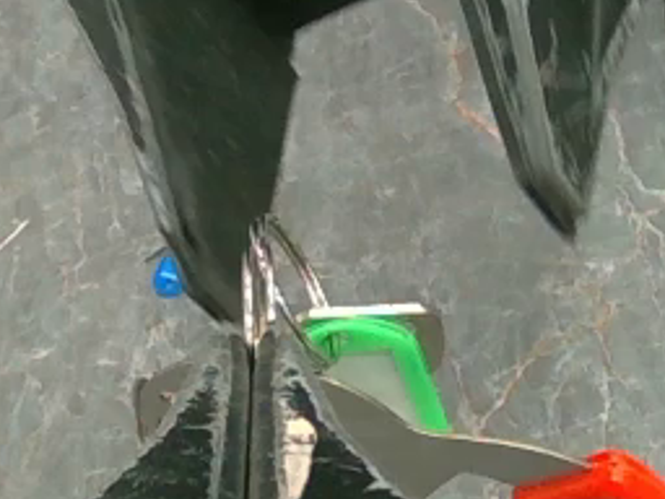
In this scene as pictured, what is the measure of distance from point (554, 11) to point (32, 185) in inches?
22.02

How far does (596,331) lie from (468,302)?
0.061 m

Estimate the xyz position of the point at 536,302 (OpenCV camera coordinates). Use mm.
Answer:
(94, 24, 530)

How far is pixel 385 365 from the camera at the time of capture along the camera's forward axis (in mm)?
162

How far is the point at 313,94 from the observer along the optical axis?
655 millimetres

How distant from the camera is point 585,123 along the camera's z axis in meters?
0.161

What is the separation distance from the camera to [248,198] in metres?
0.198

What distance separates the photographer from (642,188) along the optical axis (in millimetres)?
552

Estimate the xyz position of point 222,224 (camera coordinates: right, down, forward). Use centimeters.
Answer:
(-1.9, -0.4, 18.9)

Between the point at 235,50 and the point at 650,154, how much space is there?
1.292 ft

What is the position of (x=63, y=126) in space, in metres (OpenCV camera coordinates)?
(-0.172, -0.078, 0.703)

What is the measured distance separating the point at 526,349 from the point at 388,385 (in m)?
0.361

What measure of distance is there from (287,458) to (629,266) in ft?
1.470

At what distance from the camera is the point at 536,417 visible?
0.494m

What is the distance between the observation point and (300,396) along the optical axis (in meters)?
0.122

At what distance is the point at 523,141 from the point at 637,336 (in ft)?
1.222

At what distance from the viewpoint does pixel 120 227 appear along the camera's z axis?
2.077 ft

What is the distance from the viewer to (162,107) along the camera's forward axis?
0.185m
